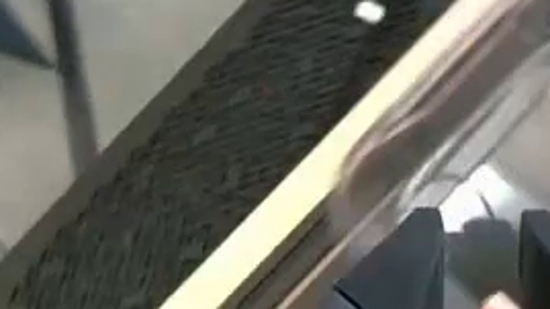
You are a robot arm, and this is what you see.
- Can you tell if the spot at <168, 140> is closer to the camera than the spot at <66, 107>?
(A) Yes (B) No
- A
- Estimate the distance from the camera to the spot at <111, 74>.
(A) 1.36 m (B) 0.68 m (C) 0.17 m (D) 0.34 m
- A
- How far is the spot at <319, 115> from where the picture was taken?
(A) 1.22 m (B) 0.65 m
- B
